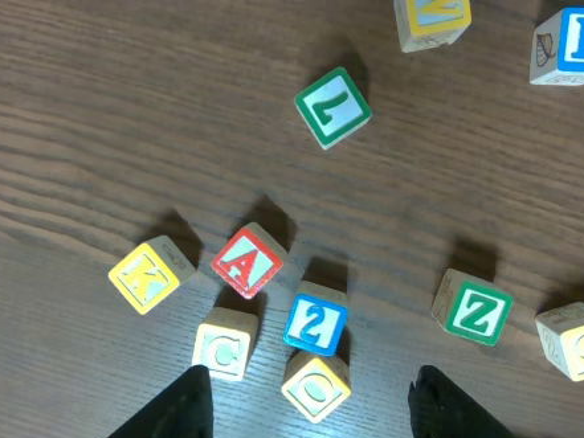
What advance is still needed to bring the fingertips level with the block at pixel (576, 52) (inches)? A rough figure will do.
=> 6 in
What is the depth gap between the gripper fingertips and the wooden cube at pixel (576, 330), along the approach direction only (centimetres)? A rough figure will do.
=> 11 cm
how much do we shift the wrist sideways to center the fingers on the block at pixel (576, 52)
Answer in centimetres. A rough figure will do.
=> Right by 13 cm
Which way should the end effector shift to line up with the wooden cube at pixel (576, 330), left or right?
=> Right
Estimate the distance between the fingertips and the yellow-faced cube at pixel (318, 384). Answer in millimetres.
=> 151 mm
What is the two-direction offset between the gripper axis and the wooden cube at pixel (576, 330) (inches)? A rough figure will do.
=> Right by 6 in, down by 3 in
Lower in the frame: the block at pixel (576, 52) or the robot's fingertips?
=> The robot's fingertips
